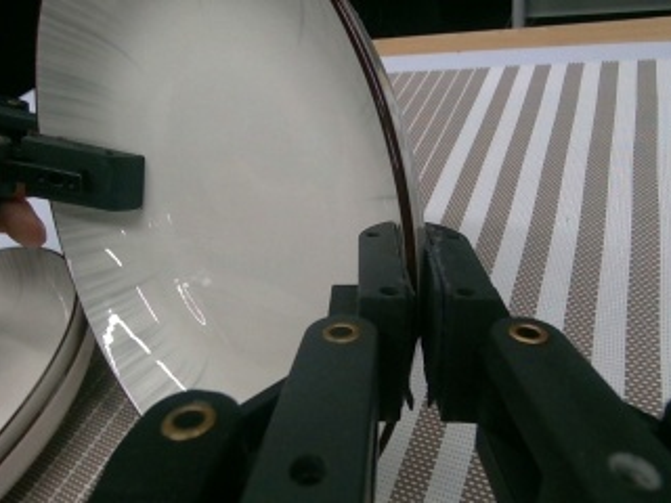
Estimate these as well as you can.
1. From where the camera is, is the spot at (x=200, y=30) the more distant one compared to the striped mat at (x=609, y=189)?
no
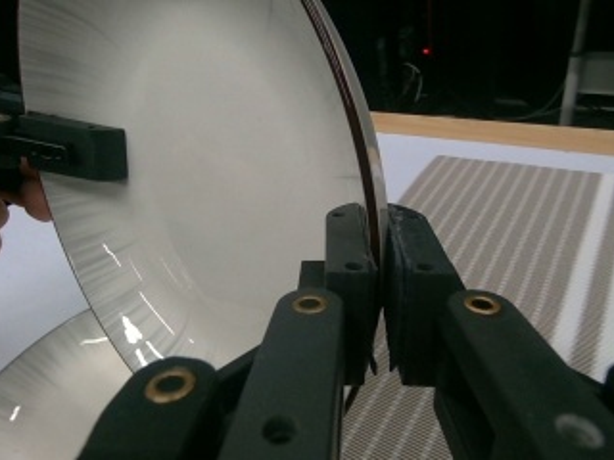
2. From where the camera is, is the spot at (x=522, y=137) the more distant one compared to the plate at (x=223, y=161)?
yes
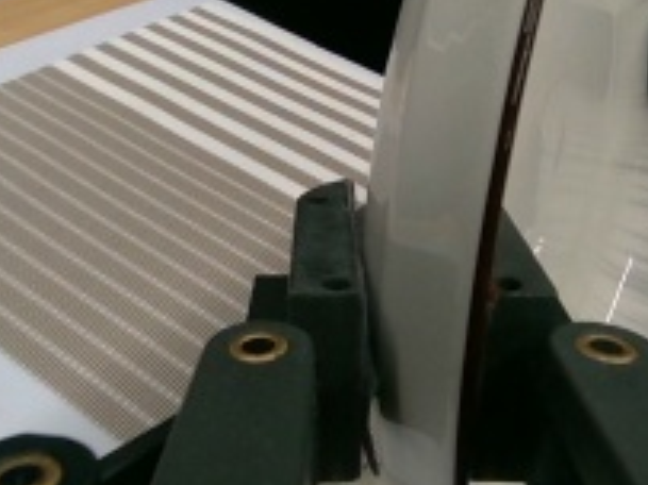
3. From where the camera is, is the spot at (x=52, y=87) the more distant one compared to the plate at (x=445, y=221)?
yes
